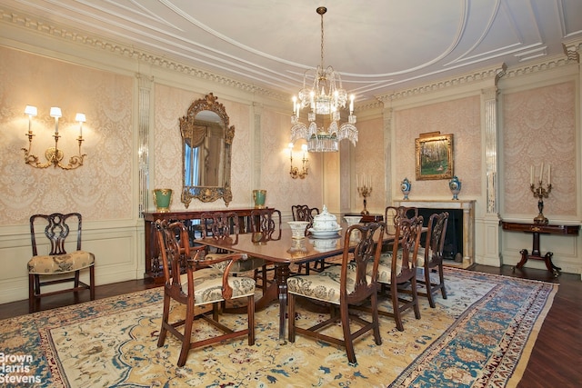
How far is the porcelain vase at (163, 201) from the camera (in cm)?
439.5
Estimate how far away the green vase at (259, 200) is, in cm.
565.8
